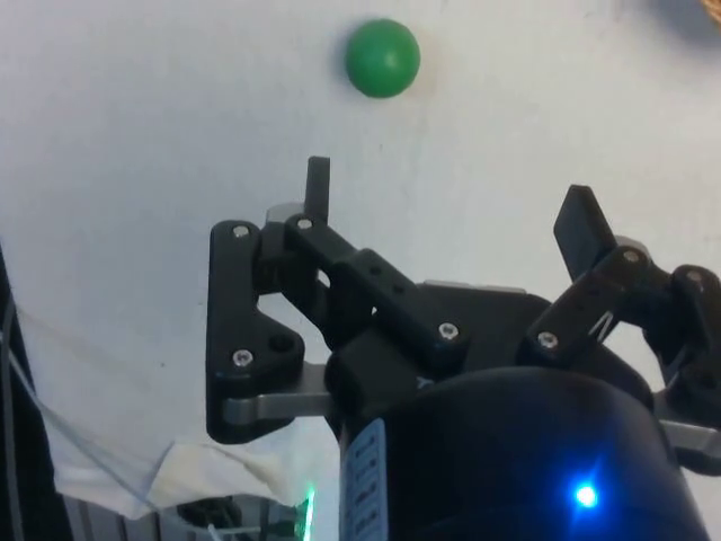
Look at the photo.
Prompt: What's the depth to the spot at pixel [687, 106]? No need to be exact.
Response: ~429 mm

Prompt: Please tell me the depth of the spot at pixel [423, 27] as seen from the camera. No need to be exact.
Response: ~408 mm

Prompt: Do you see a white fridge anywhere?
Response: Nope

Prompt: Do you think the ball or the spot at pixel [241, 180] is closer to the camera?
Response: The ball

